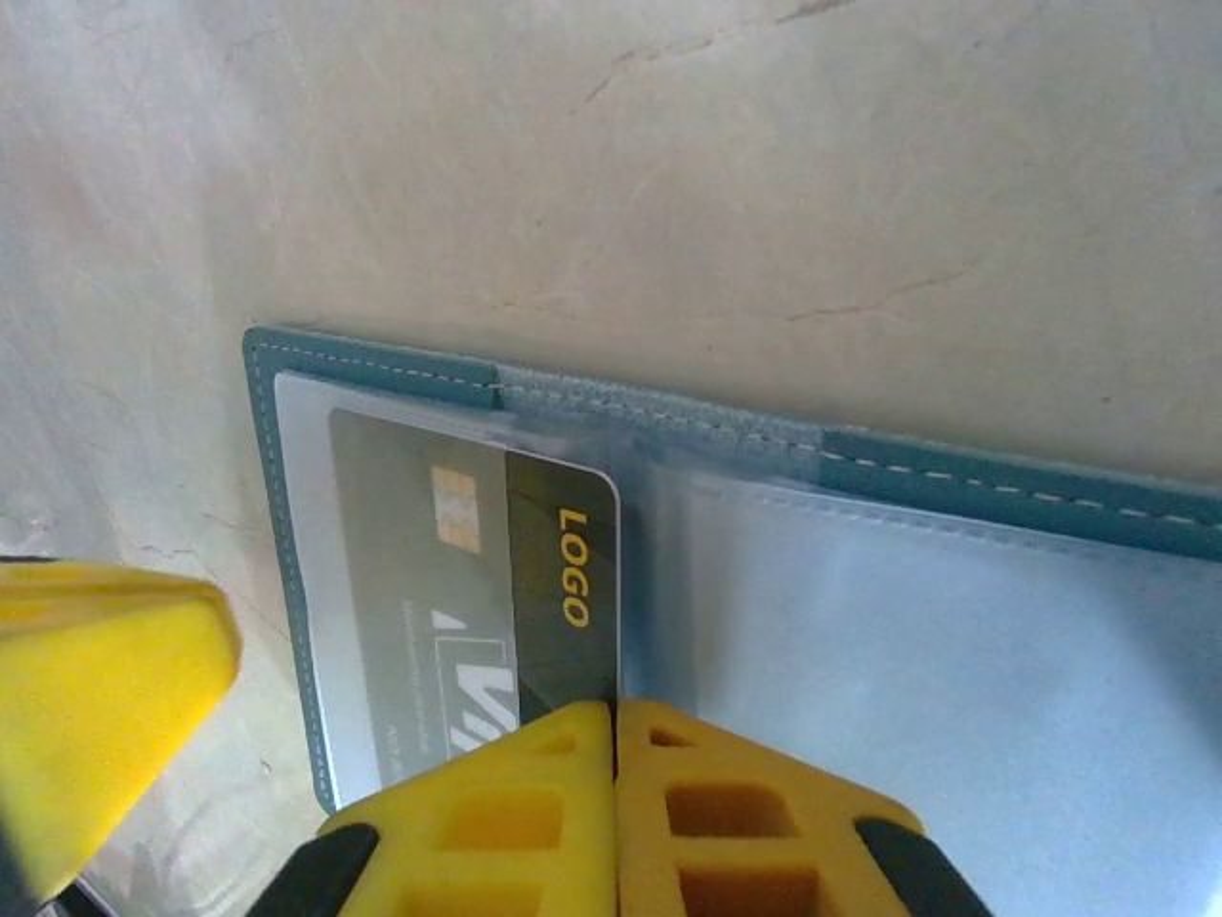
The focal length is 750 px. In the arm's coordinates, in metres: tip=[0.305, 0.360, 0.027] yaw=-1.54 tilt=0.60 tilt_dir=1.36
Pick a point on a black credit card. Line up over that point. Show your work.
Black credit card: pixel (545, 556)
Going straight down, the gripper lands at: (648, 709)
Gap right in the image ≈ -0.012 m
Gap up in the image ≈ 0.021 m
Image right, in the arm's axes = (cos(yaw), sin(yaw)) = (cos(-1.54), sin(-1.54)) = (0.031, -1.000)
Image up, in the arm's axes = (-sin(yaw), cos(yaw)) = (1.000, 0.031)
Move = gap right × image right + gap up × image up = -0.012 × (0.031, -1.000) + 0.021 × (1.000, 0.031) = (0.021, 0.013) m
Goal = tip + move = (0.305, 0.360) + (0.021, 0.013) = (0.326, 0.373) m
Distance to move = √(0.021² + 0.013²) = 0.025 m
Lined up already (within 0.02 m)? 0.025 ≥ 0.02, so no
